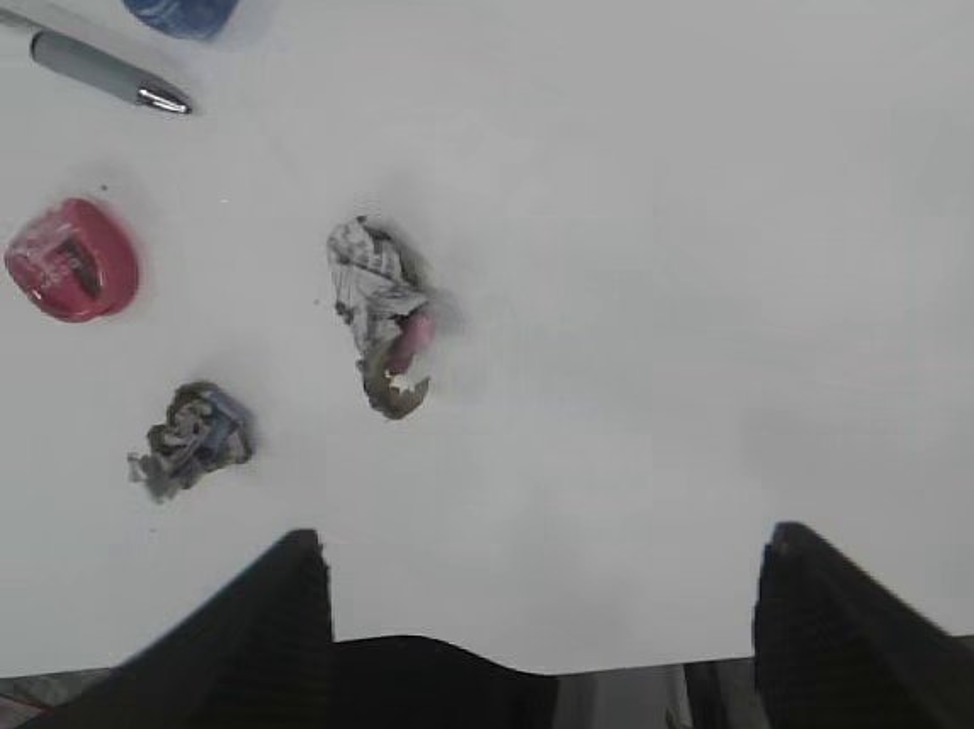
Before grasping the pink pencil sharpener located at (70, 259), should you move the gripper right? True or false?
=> false
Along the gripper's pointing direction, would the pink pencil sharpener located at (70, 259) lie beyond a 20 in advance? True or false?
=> false
